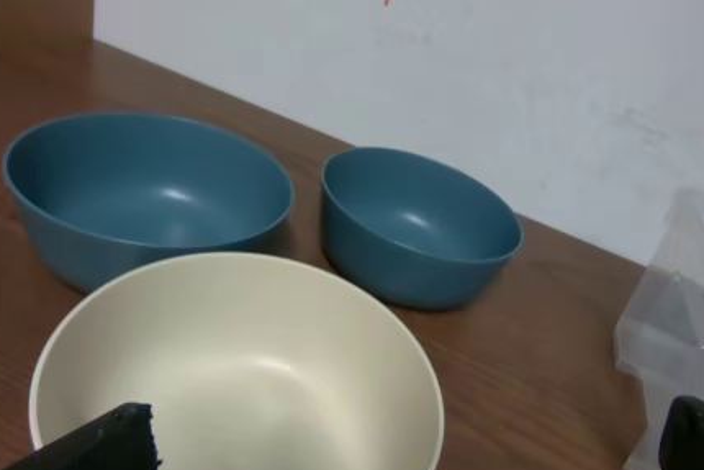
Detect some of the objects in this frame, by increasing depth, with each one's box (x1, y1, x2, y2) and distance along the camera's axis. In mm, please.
blue bowl: [3, 113, 293, 291]; 381 mm
blue bowl: [323, 147, 522, 310]; 492 mm

